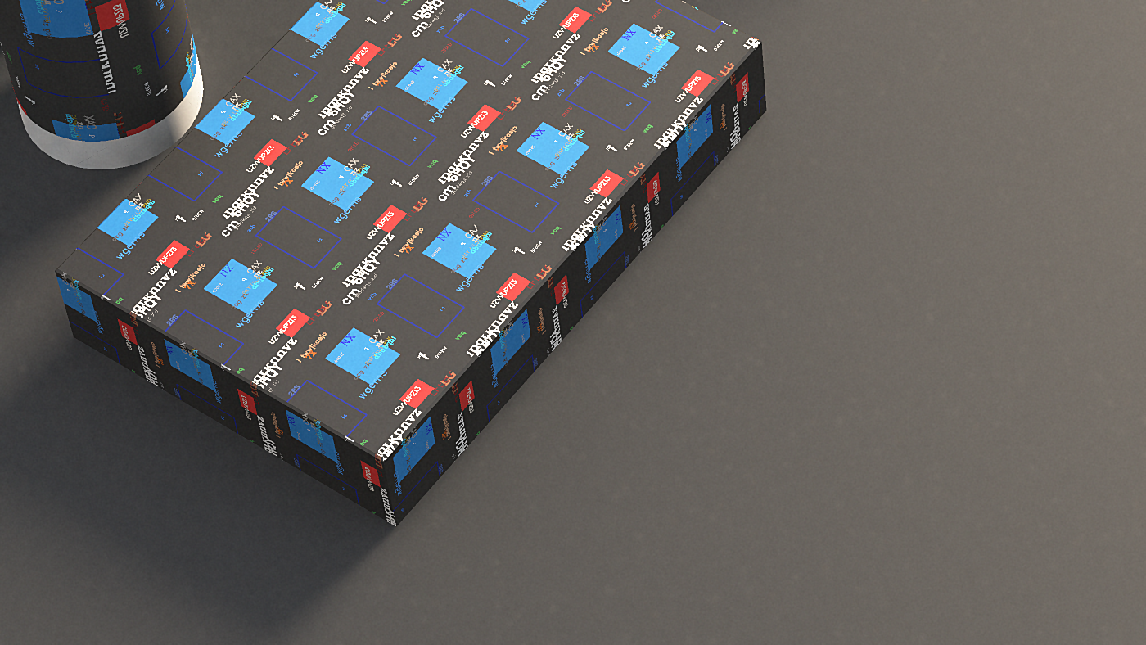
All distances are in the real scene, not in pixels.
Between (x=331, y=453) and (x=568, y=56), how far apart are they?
16.5 cm

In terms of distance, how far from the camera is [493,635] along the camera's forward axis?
1.388 meters

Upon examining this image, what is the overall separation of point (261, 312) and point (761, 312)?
16.3 centimetres

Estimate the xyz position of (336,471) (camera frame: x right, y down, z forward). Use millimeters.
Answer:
(-74, 47, 1413)

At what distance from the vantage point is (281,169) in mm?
1458

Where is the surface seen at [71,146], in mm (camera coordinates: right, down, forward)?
(-168, -59, 1505)

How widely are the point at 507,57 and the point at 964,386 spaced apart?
188 mm

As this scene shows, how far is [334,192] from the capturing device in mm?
1450

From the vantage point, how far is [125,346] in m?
1.449

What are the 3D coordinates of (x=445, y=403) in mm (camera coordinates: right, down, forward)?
(-40, 26, 1403)

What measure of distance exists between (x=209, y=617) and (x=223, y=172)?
0.153 metres

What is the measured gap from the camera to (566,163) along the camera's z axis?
4.757ft

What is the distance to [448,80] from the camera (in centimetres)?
147.5

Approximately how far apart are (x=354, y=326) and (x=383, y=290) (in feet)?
0.053

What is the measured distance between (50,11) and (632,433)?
232mm

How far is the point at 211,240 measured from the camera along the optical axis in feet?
4.733

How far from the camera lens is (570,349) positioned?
1.452m

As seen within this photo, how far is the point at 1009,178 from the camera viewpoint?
1.480 metres
